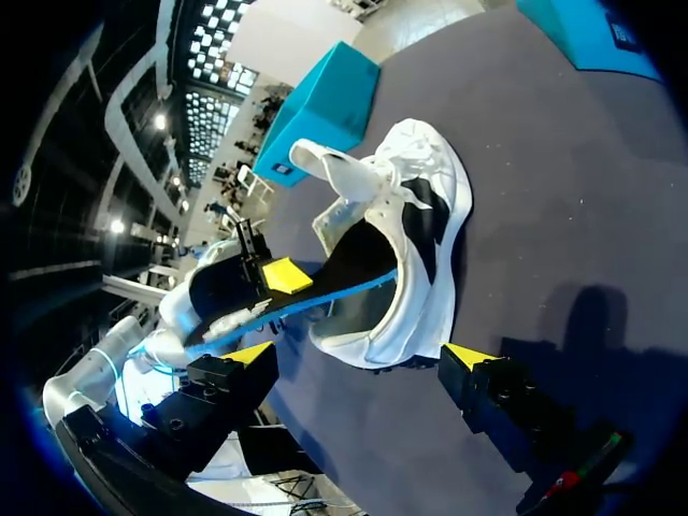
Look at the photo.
nearer item, the spot at pixel (443, 259) vs the spot at pixel (252, 183): the spot at pixel (443, 259)
measured distance the spot at pixel (443, 259) to the spot at pixel (252, 183): 178.4 in
range the spot at pixel (455, 206) to the spot at pixel (499, 274): 3.0 in
